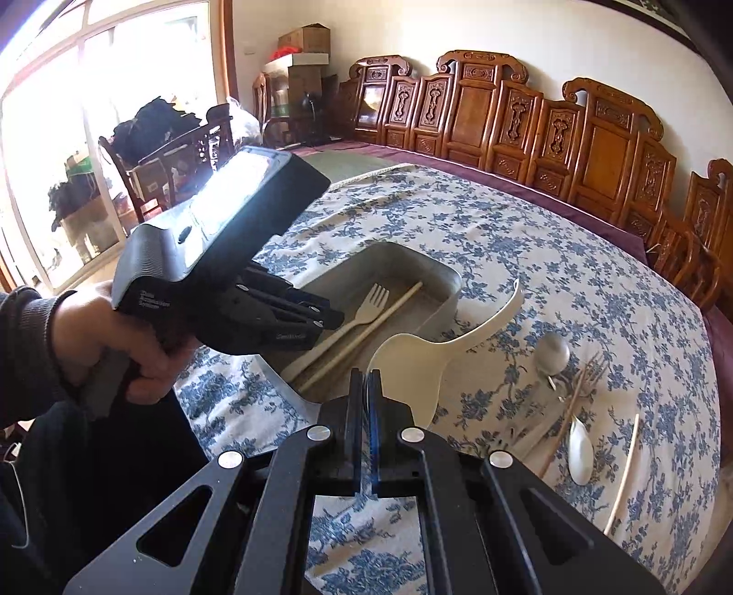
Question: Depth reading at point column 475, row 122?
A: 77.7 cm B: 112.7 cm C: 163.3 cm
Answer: B: 112.7 cm

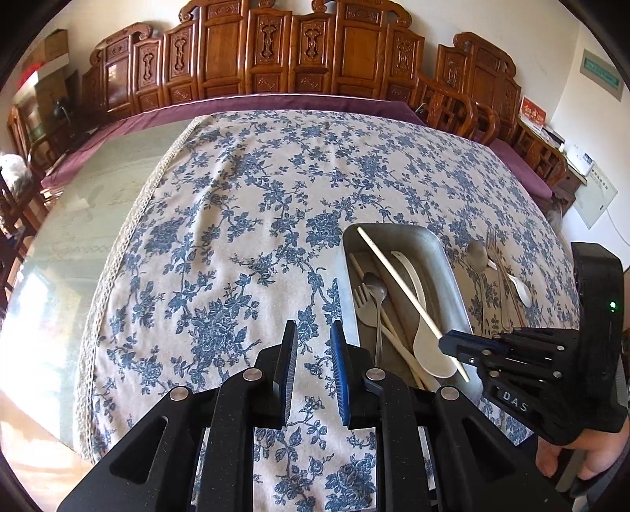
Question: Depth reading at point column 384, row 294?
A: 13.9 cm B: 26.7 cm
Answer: B: 26.7 cm

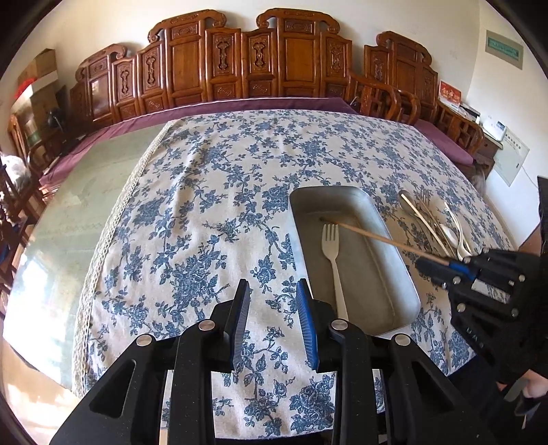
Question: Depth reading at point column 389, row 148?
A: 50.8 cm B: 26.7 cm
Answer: A: 50.8 cm

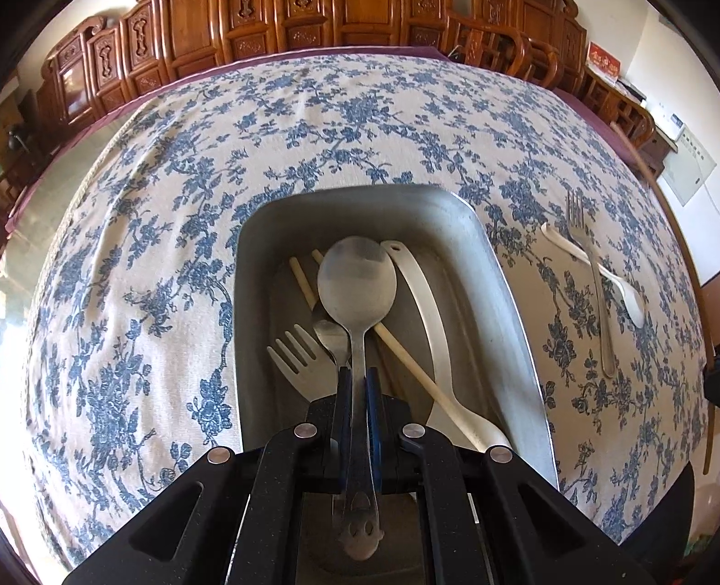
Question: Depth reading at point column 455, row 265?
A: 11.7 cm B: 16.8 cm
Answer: B: 16.8 cm

